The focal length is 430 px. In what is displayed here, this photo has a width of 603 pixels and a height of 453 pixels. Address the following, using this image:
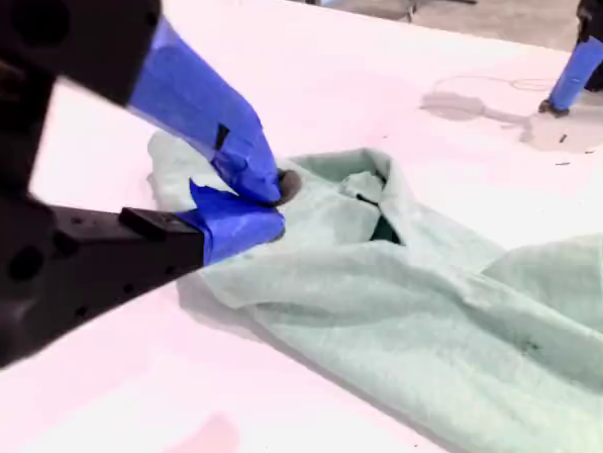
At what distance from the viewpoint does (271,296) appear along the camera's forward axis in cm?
25.3

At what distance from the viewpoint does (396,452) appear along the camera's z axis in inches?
8.34

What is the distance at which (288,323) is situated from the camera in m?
0.257

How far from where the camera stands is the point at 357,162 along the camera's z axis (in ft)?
1.245

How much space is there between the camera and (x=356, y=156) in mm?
379

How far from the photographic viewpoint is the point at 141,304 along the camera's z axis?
0.296 meters
